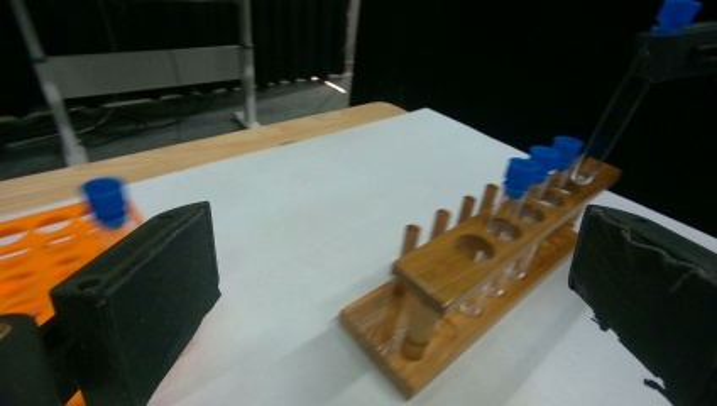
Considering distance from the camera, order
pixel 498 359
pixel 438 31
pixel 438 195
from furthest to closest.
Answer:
pixel 438 31 → pixel 438 195 → pixel 498 359

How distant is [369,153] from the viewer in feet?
1.515

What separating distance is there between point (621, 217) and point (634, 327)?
22mm

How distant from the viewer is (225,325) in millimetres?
239

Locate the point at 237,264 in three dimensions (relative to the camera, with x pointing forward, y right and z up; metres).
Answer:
(0.284, -0.093, -0.048)

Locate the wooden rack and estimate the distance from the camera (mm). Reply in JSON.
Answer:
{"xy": [474, 286], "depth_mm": 177}

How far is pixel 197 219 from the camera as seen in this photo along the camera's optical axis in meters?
0.076

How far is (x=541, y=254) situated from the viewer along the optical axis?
0.311m

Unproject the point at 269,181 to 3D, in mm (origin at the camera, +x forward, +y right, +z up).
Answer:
(383, -91, 22)

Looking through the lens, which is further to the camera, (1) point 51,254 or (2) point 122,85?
(2) point 122,85

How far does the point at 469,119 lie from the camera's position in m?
1.188

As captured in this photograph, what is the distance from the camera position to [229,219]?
0.326 meters

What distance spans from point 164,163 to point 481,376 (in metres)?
0.389

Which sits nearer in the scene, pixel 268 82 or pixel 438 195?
pixel 438 195

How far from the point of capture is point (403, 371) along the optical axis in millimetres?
211

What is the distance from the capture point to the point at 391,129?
20.84 inches

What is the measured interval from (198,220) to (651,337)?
89 mm

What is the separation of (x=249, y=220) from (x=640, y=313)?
300mm
